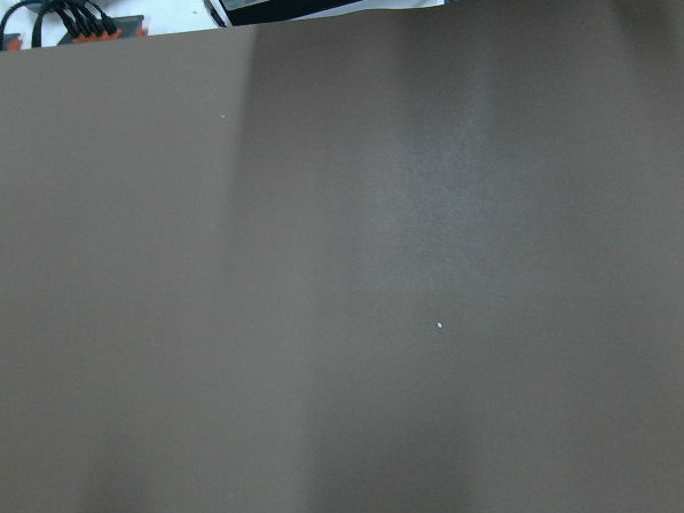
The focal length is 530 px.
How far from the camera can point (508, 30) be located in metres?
0.413

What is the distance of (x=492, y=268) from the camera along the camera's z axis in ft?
1.179

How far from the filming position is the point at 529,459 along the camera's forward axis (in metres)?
0.321

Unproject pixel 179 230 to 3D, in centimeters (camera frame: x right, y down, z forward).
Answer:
(-12.8, -2.0, 41.9)

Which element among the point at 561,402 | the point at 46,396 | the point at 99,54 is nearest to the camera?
the point at 561,402

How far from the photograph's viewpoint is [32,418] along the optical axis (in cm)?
39.7

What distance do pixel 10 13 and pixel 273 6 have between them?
0.316 m

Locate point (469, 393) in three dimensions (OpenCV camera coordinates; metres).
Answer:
(0.081, 0.088, 0.339)

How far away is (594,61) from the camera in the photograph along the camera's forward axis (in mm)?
390

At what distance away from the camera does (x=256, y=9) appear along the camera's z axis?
577mm

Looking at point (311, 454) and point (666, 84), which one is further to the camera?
point (666, 84)

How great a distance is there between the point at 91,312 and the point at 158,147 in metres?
0.145

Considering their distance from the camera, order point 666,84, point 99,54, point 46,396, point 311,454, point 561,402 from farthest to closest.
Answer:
point 99,54 > point 46,396 > point 666,84 > point 311,454 > point 561,402

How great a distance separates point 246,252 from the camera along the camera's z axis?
15.80 inches

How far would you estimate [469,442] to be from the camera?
330 mm

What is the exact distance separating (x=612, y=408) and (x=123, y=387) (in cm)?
33.1

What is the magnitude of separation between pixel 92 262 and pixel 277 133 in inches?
7.13

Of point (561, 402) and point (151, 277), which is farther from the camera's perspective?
point (151, 277)

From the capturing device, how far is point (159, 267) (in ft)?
1.354

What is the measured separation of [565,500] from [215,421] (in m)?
0.227

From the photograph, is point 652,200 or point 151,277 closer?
point 652,200

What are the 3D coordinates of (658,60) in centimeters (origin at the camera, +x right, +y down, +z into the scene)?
(23.0, -14.3, 38.0)

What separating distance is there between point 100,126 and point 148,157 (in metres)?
0.062
